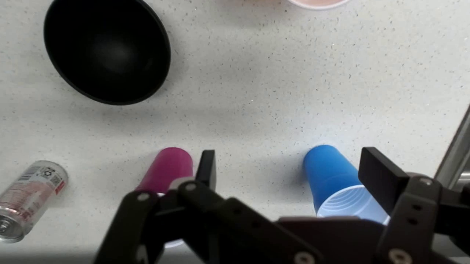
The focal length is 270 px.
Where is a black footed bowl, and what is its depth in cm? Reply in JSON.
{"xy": [110, 51], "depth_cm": 32.0}
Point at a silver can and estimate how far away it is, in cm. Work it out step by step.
Location: (31, 194)
Edges: (9, 185), (43, 213)
Size in pixels = sqrt((43 - 9)^2 + (213 - 185)^2) = 44 px
Real size: about 5.5 cm
Distance from the camera = focal length * real size / size in pixels = 270 * 5.5 / 44 = 33.8 cm
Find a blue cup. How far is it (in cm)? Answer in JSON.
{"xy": [326, 172], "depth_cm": 35.0}
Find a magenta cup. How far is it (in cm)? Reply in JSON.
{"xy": [170, 165], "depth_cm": 35.7}
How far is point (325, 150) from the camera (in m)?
0.399
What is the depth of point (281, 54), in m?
0.343
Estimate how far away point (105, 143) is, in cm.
39.6
